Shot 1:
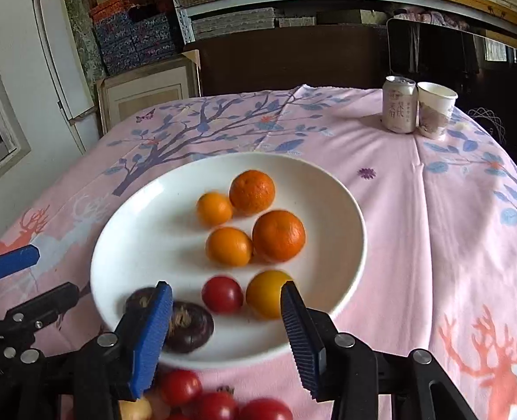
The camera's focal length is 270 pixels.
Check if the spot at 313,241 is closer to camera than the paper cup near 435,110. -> yep
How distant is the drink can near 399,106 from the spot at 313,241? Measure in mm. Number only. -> 306
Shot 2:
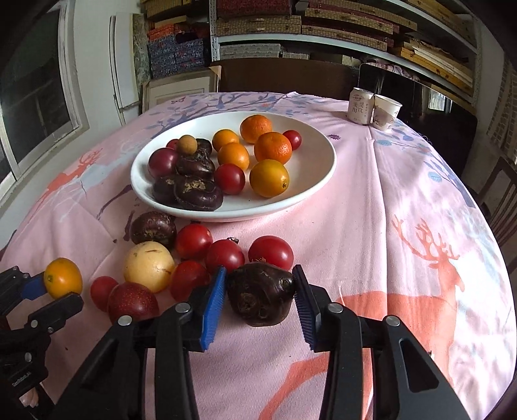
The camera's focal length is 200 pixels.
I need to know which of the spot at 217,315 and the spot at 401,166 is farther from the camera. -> spot at 401,166
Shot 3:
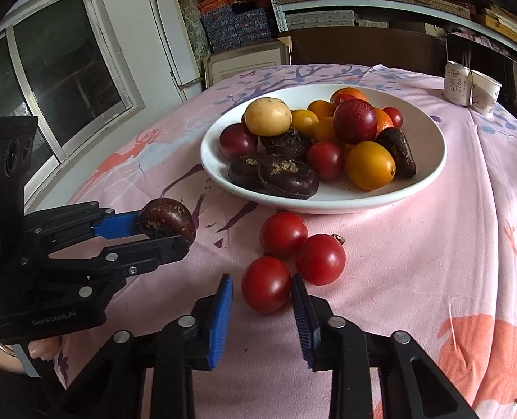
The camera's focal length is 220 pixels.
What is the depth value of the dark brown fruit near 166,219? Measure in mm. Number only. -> 125
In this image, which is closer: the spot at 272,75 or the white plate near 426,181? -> white plate near 426,181
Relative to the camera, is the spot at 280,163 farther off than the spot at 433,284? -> yep
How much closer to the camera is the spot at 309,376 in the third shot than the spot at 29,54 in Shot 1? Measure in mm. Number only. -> 750
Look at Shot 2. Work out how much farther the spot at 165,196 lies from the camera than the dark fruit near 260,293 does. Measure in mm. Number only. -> 70
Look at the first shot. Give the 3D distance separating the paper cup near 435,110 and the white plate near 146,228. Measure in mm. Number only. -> 462
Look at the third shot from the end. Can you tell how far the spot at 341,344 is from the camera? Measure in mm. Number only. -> 75
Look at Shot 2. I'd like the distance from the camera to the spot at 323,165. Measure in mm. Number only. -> 215
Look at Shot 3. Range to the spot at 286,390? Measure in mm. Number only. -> 84
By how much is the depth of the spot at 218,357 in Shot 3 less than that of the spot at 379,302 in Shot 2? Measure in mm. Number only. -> 58
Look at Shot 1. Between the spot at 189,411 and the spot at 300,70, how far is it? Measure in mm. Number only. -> 1241
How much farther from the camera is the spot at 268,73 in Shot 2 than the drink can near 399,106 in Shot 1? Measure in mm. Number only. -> 604
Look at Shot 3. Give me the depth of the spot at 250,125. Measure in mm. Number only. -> 191
